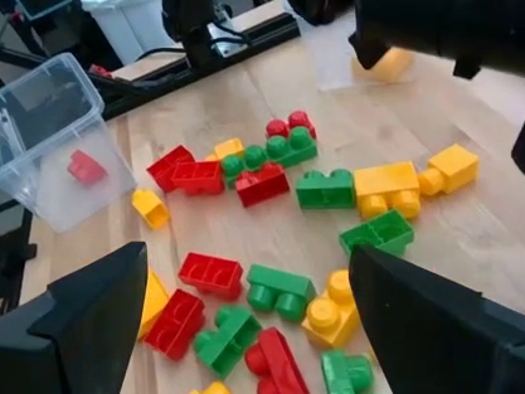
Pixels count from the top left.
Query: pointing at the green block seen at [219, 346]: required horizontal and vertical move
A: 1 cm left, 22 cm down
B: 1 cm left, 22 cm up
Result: A
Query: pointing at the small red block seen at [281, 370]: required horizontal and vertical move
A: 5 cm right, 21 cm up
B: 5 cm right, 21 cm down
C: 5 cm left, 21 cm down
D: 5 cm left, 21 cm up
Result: B
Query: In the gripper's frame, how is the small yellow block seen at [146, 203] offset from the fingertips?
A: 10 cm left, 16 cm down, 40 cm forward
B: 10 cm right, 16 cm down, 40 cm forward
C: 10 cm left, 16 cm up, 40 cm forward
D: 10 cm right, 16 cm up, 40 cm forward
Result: A
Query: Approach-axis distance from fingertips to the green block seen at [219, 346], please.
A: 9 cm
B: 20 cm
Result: B
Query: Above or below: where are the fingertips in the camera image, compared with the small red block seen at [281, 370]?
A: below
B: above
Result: B
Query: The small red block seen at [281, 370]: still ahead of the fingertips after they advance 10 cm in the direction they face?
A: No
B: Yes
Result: B
